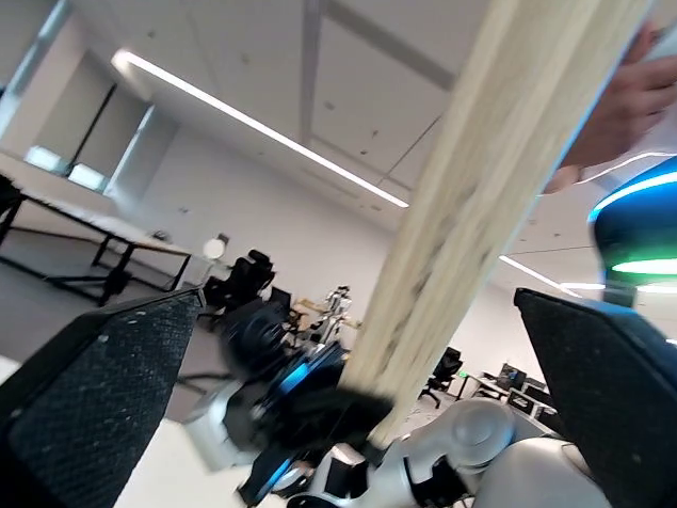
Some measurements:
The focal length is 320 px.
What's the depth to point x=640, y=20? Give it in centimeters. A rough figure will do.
12 centimeters

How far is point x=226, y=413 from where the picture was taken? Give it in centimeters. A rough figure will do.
23 centimeters

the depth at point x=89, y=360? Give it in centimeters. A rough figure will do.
5 centimeters

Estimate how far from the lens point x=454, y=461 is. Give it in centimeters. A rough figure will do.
27 centimeters

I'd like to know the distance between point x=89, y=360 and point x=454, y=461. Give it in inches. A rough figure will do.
12 inches

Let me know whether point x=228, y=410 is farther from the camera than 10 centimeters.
Yes

